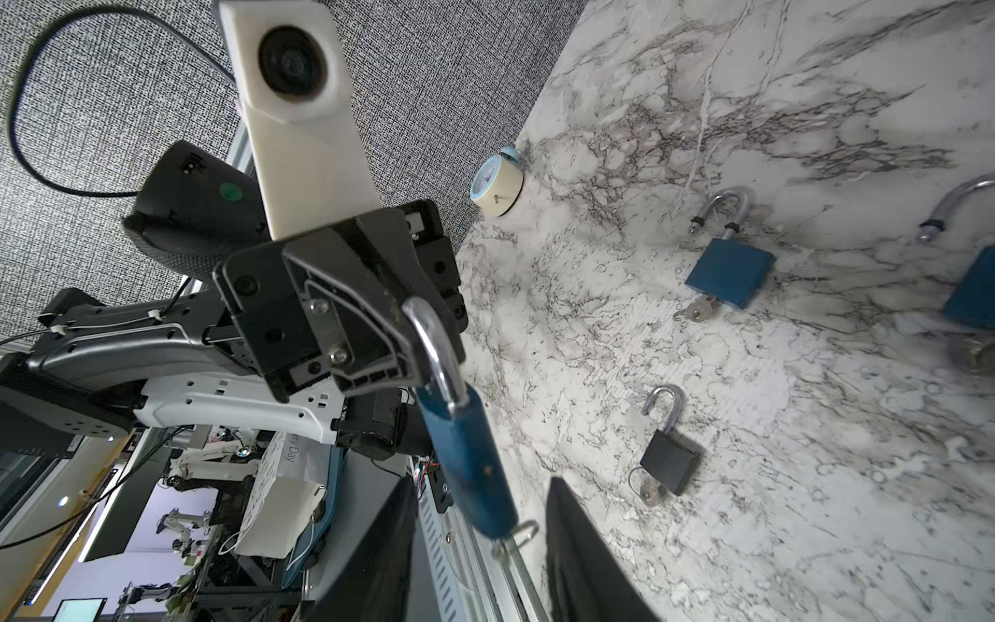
> Keeping the gripper still, would the blue lock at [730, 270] need to go left to be in line with it? Reply YES or NO.
YES
> Is the smaller black padlock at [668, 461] positioned to the right of the end effector? Reply YES or NO.
YES
> In the picture, does the path from the blue lock to the smaller black padlock go down or up?
Down
> moving the gripper 80 mm forward: do the fingertips end up short of the smaller black padlock? Reply YES or NO.
YES
